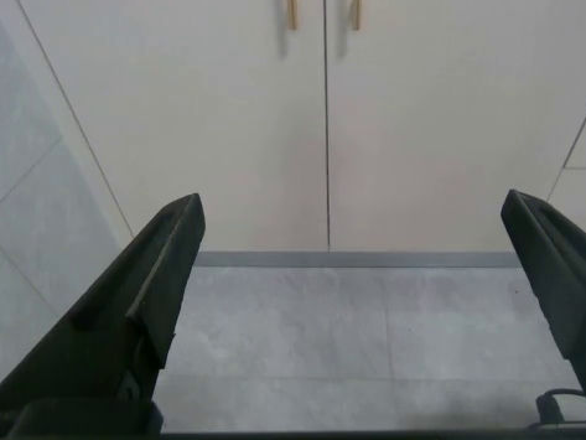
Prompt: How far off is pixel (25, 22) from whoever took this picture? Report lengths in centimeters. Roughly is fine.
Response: approx. 57 cm

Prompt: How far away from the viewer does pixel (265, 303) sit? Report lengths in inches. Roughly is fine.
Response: approx. 37 in

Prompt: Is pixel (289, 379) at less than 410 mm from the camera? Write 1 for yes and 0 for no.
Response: 0

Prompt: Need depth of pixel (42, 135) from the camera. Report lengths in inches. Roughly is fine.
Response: approx. 25 in

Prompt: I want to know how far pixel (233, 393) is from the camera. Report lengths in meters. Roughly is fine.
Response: approx. 0.80 m

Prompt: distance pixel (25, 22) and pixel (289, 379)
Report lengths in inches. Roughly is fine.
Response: approx. 29 in

